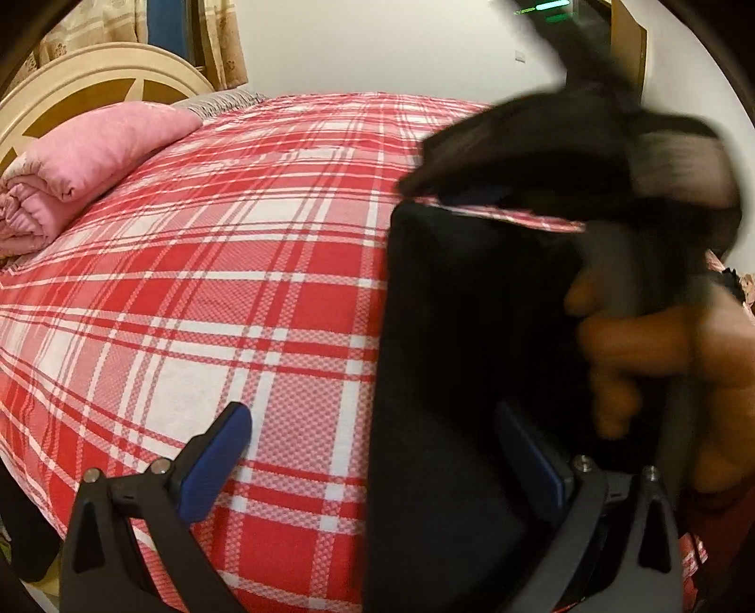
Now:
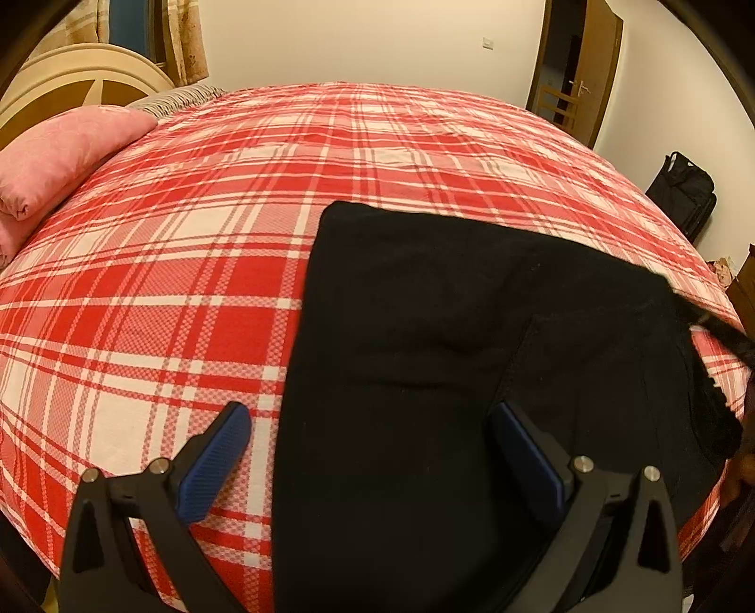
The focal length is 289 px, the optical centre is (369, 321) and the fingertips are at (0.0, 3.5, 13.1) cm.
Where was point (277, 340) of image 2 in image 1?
[362, 313]
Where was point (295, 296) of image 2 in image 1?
[375, 278]
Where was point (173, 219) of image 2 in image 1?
[240, 206]
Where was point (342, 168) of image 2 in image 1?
[400, 172]
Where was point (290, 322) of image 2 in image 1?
[373, 299]
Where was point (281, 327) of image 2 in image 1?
[365, 302]
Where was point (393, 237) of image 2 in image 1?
[462, 233]
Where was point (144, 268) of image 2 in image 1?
[214, 247]
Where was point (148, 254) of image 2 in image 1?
[217, 235]
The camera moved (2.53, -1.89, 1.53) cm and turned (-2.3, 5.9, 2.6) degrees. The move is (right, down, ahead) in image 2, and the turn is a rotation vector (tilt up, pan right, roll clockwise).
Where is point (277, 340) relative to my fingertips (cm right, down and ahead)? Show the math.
In image 1: (362, 313)
Lens distortion: small
With the camera's turn undone = (362, 313) rotated by (2.3, -5.9, -2.6) degrees = (331, 302)
Shift in x = 331 - 277 = 54 px
Pixels from centre = 331 - 369 = -38 px
Depth = (focal length * move right - pixels from centre * move ahead) / shift = (289 * 2.53 - (-38) * 1.53) / 54 = (731.17 - (-58.14)) / 54 = 789.31 / 54 = 14.6 cm
Right of the camera: about -4.8 cm
Down from the camera: about 1.0 cm
Offset = (right, down, depth) - fingertips = (-4.8, 1.0, 14.6) - (0.0, 3.5, 13.1) = (-4.8, -2.5, 1.5) cm
Between the fingers? no
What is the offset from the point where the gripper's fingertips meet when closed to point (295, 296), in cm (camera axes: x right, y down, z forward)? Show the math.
In image 1: (375, 278)
Lens distortion: small
With the camera's turn undone = (375, 278) rotated by (2.3, -5.9, -2.6) degrees = (343, 266)
Shift in x = 343 - 295 = 48 px
Pixels from centre = 343 - 369 = -26 px
Depth = (focal length * move right - pixels from centre * move ahead) / shift = (289 * 2.53 - (-26) * 1.53) / 48 = (731.17 - (-39.78)) / 48 = 770.95 / 48 = 16.1 cm
Right of the camera = (x - centre x) * depth / focal length = (295 - 369) * 16.1 / 289 = -4.1 cm
Down from the camera = (y - centre y) * depth / focal length = (296 - 321) * 16.1 / 289 = -1.4 cm
Offset = (right, down, depth) - fingertips = (-4.1, -1.4, 16.1) - (0.0, 3.5, 13.1) = (-4.1, -4.9, 3.0) cm
Between the fingers? no
